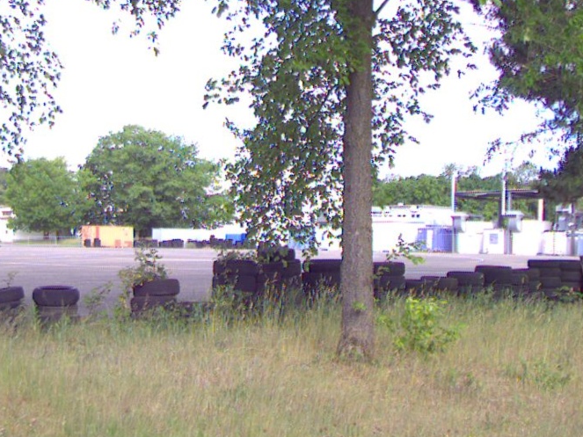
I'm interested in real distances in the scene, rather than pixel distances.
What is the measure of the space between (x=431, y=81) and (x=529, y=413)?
4180 mm

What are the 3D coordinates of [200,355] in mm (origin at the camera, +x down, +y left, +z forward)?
(1254, 871, 8199)

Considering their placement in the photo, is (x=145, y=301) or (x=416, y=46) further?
(x=145, y=301)

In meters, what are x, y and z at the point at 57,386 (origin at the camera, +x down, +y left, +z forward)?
(1.20, 1.73, 6.21)

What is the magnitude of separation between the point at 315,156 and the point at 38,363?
3.94 m

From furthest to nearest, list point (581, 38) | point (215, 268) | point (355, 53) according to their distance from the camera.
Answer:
point (215, 268)
point (355, 53)
point (581, 38)

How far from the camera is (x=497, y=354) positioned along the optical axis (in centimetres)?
891

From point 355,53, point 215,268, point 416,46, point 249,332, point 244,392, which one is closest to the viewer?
point 244,392

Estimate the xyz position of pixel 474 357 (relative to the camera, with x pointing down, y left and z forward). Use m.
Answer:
(1.26, -1.68, 8.50)

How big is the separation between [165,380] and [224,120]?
6.26m

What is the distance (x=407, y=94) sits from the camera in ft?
32.3

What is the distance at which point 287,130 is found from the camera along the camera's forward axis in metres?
10.2

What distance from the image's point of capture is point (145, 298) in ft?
36.2

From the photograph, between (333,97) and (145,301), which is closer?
(333,97)

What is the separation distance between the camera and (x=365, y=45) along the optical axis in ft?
27.8

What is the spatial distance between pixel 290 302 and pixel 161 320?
207 cm

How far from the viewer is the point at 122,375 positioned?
6775mm

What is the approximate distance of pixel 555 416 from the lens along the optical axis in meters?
6.45

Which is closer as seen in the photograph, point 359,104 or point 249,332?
point 359,104

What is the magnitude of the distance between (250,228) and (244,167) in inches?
43.4

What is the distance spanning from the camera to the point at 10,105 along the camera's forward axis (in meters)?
8.45

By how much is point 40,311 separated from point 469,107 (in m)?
5.93

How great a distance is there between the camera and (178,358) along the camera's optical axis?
8385 mm
